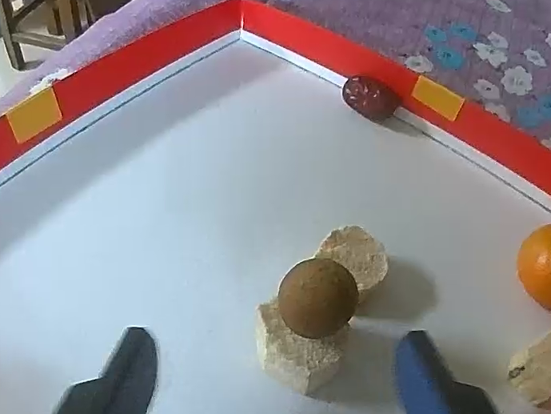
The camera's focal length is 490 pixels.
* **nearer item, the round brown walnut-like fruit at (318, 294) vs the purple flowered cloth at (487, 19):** the round brown walnut-like fruit
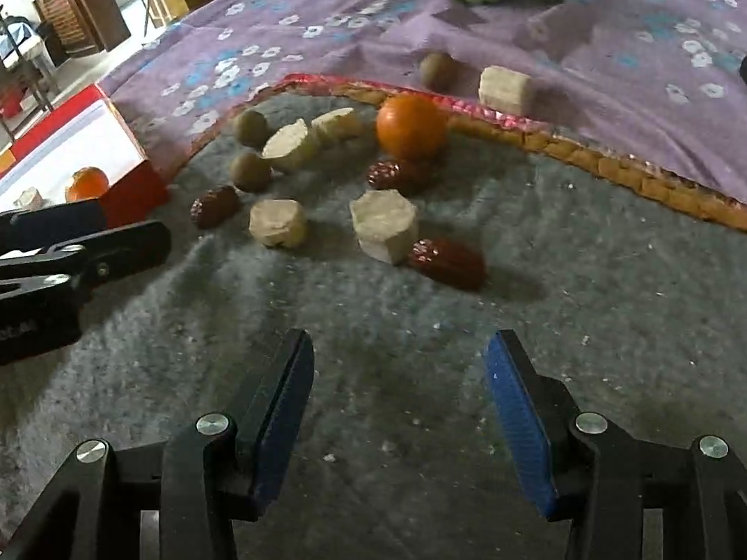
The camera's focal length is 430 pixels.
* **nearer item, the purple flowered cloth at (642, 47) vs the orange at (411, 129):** the orange
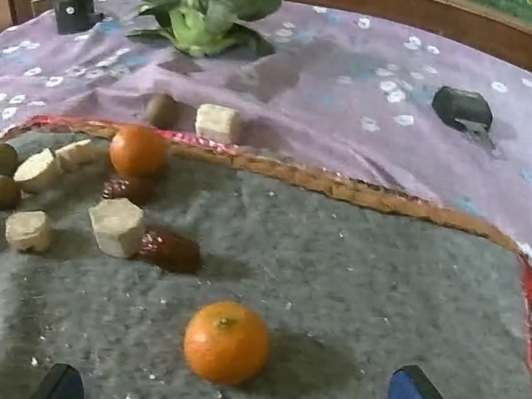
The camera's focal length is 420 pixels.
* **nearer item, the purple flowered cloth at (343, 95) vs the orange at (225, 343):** the orange
